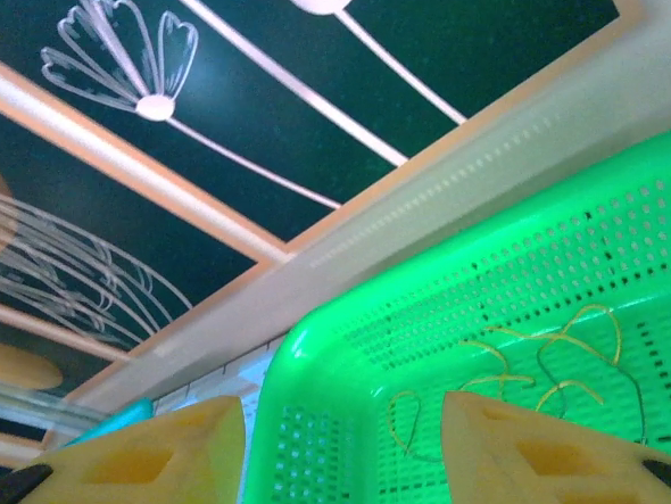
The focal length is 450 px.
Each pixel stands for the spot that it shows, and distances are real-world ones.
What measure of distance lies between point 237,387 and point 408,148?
11.43 inches

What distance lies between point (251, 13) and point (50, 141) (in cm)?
20.1

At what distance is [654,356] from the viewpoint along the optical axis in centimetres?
26.2

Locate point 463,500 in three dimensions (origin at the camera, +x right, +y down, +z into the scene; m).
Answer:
(0.023, 0.044, 0.080)

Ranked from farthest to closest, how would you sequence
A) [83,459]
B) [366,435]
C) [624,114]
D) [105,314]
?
[105,314], [366,435], [624,114], [83,459]

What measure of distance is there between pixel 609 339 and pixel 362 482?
214mm

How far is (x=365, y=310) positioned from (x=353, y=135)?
5.20 inches

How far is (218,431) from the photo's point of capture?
0.253 ft

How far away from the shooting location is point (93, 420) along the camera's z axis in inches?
31.72

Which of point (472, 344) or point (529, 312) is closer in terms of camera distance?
point (529, 312)

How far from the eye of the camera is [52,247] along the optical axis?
1.488 ft

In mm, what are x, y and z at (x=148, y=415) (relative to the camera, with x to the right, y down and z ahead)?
(-212, 185, 503)

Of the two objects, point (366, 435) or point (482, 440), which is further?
point (366, 435)

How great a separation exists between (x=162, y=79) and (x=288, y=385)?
0.250m

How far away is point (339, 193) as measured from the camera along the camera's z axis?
1.264 ft

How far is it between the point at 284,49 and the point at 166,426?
0.268 meters

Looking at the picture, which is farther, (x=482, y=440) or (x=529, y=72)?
(x=529, y=72)

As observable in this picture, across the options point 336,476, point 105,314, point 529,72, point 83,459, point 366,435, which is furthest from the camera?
point 105,314

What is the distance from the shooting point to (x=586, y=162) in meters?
0.348

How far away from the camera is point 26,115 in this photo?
0.333 metres

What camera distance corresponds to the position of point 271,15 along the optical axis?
273 mm

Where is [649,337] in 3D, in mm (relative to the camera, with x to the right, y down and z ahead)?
(188, 51, 269)

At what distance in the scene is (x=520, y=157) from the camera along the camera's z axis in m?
0.348
